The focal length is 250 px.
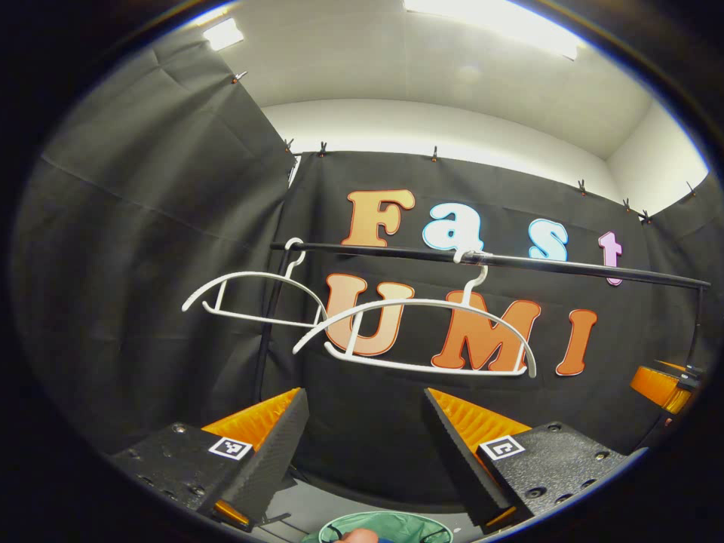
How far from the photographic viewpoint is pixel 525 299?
2.165ft

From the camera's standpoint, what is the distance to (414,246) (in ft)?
2.589

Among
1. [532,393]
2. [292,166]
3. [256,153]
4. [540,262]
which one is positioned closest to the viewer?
[540,262]

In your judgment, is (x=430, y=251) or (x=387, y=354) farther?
(x=387, y=354)

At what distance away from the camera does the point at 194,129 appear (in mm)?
467

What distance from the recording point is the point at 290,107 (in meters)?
1.540

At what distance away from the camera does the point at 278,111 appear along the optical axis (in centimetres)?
153.6

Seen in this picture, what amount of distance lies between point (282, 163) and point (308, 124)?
82.6 centimetres

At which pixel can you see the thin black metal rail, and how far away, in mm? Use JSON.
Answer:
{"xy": [490, 260], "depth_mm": 255}

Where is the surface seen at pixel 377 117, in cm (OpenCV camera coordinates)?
(10.5, -129.6, 144.2)

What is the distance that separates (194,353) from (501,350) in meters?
1.006

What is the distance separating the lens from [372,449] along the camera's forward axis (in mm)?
678

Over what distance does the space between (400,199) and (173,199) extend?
2.485 feet

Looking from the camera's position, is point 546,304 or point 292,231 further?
point 292,231

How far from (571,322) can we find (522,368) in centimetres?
27.8

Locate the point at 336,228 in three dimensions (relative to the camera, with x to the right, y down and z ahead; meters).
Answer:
(-0.093, -0.178, 0.871)

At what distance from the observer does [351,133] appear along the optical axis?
1.422m

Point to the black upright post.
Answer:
[267,332]

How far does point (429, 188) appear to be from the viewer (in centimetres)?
83.8
